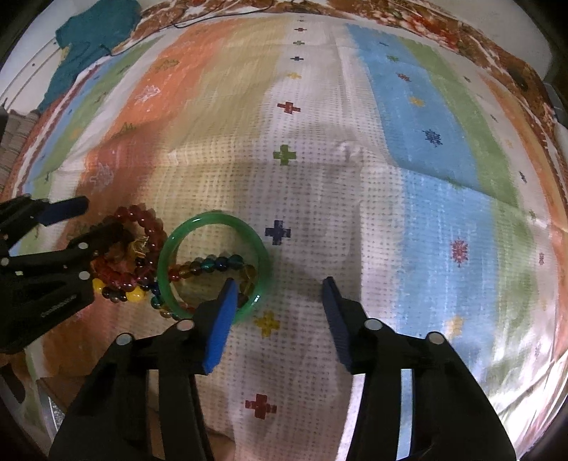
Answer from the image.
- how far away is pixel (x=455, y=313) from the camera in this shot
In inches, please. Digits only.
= 4.5
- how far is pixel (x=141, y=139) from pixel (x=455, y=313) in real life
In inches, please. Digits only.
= 12.2
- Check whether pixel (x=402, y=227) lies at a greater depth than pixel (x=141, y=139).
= No.
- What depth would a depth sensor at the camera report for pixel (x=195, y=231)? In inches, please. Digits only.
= 5.5
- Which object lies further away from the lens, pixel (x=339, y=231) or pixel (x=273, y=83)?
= pixel (x=273, y=83)
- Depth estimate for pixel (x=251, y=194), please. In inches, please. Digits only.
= 5.7
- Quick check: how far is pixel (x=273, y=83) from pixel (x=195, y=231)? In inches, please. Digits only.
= 6.4
